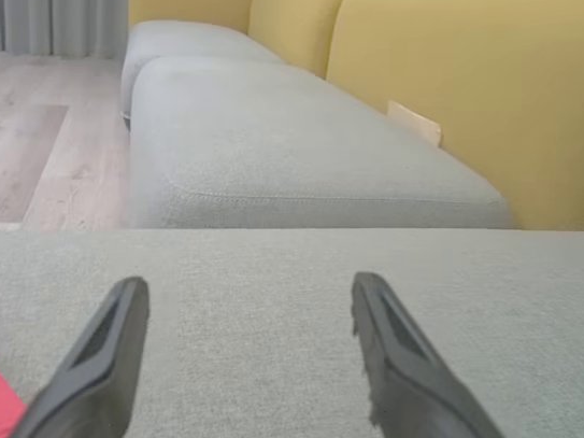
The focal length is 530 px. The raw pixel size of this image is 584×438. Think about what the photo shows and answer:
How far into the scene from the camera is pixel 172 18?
2.800 meters

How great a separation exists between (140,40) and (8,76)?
109.4cm

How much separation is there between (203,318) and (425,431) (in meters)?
0.280

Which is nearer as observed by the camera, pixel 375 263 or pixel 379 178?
pixel 375 263

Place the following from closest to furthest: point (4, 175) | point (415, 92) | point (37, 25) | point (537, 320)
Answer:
point (537, 320) → point (415, 92) → point (4, 175) → point (37, 25)

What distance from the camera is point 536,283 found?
462mm

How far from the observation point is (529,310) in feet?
1.358

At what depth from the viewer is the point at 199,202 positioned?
0.684m

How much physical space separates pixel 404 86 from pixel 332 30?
0.565 metres

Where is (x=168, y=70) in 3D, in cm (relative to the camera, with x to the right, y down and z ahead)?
(-32.0, -38.3, 135.3)

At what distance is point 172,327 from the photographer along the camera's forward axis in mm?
328

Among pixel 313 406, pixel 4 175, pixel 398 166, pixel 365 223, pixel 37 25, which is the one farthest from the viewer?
pixel 37 25

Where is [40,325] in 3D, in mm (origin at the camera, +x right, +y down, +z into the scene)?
(-156, 66, 311)

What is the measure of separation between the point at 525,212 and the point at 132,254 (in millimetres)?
680

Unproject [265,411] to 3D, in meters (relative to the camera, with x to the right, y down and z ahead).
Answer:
(-0.014, 0.103, 0.274)

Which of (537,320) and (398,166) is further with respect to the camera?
(398,166)

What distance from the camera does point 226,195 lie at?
2.274 feet

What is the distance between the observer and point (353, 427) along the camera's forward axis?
27.5 centimetres

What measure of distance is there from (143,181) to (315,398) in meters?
0.576

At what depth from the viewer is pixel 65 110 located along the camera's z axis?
2.230m

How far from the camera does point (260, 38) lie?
254.1 centimetres

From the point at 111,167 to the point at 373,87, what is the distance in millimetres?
851

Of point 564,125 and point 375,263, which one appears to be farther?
point 564,125
